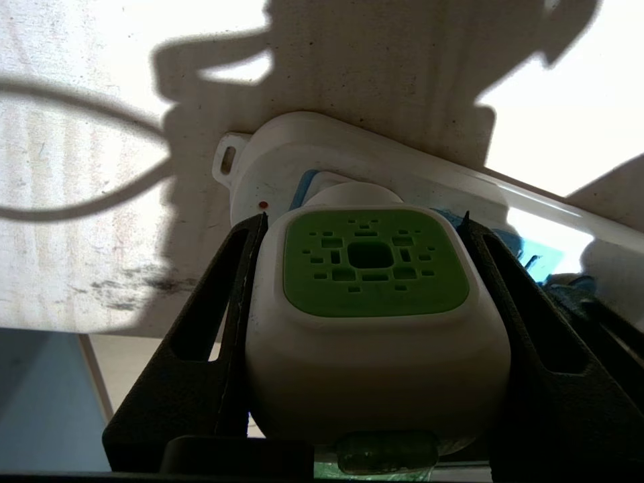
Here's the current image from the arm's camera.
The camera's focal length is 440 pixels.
Q: How far does the surface at [577, 47] lie from the point of view of this shot? Tell me briefly.
A: From the viewpoint of this photo, the surface at [577, 47] is 145 mm away.
Q: What is the true 3D distance from the surface at [296, 155] to the power strip @ [365, 158]? Tell me briefly.
A: From the surface at [296, 155] to the power strip @ [365, 158] it is 20 mm.
Q: Please determine how far apart the surface at [462, 180] and the surface at [381, 283] are. Tell me briefly.
A: The surface at [381, 283] lies at a distance from the surface at [462, 180] of about 78 mm.
Q: Judging by depth only, is the surface at [327, 220] nearer to the viewer than the power strip @ [365, 158]? Write 1 for yes and 0 for no.
A: 1
Q: Can you measure the surface at [259, 351] to the surface at [327, 220]? Tell me briefly.
A: The surface at [259, 351] and the surface at [327, 220] sit about 33 mm from each other.
Q: From where this photo was taken, how far away is the surface at [381, 283]? Tell me briefly.
A: The surface at [381, 283] lies at roughly 80 mm from the camera.
